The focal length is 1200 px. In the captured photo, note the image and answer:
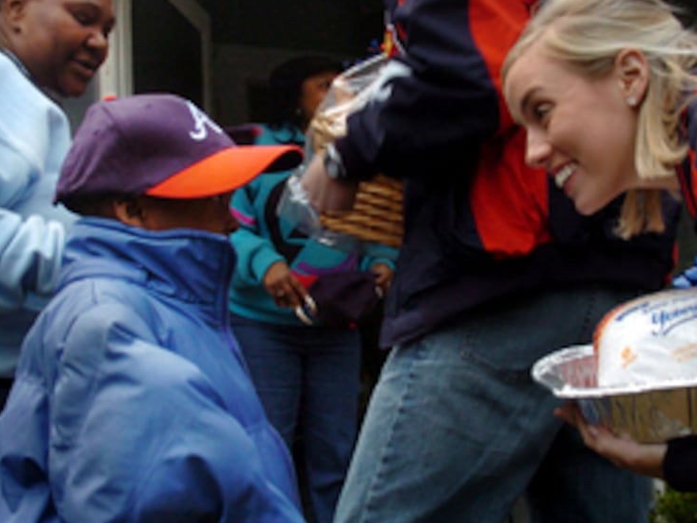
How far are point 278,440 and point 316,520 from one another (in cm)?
268

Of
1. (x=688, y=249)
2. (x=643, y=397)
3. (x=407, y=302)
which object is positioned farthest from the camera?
(x=688, y=249)

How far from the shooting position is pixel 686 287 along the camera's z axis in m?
1.94

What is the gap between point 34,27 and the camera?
3.18 m

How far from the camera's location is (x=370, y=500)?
2362mm

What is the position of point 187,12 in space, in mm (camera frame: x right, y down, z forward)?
(-725, -1124, 5489)

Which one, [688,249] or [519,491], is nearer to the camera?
[519,491]

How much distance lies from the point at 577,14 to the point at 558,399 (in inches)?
33.1

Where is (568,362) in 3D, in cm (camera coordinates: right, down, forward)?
(41, 19, 222)

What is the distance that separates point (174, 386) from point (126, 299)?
22 cm

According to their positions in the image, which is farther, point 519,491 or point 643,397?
point 519,491

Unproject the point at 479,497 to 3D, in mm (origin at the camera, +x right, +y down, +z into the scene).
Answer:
(264, 475, 2410)

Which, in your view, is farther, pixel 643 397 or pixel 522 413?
pixel 522 413

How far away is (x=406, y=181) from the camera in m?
2.62

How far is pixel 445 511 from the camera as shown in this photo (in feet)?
7.77

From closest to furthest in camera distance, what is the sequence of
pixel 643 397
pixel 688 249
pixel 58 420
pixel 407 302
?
1. pixel 643 397
2. pixel 58 420
3. pixel 407 302
4. pixel 688 249

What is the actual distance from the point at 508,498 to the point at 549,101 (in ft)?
2.99

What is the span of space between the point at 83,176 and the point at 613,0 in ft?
3.64

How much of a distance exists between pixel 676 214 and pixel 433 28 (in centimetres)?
69

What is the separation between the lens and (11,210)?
2888 millimetres

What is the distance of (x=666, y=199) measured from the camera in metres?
2.52

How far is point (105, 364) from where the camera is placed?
2.06 m

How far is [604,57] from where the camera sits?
6.11ft
